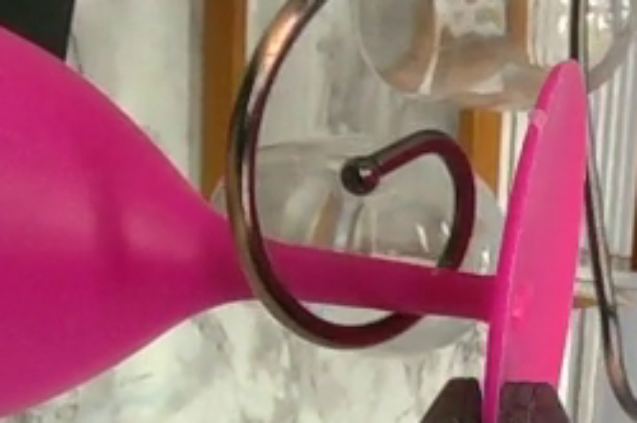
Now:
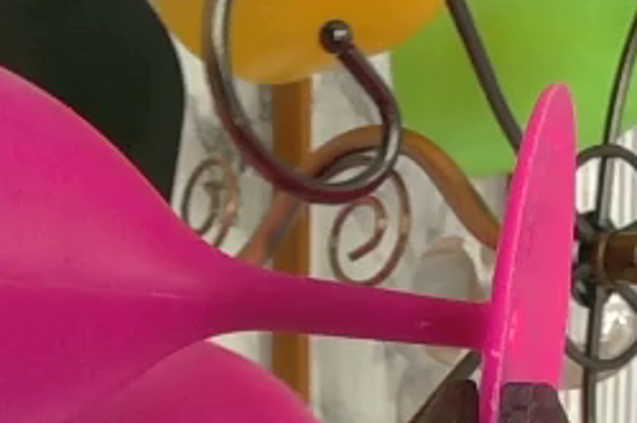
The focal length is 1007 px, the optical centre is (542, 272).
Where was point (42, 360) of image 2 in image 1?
moved
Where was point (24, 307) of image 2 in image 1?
moved
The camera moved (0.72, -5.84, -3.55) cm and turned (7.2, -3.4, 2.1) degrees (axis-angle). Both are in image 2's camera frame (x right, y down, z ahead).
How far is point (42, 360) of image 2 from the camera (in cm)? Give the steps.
In image 1: it moved, so can't triangulate
Depth: about 14.5 cm
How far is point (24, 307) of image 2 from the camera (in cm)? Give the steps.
In image 1: it moved, so can't triangulate
Depth: about 14.1 cm
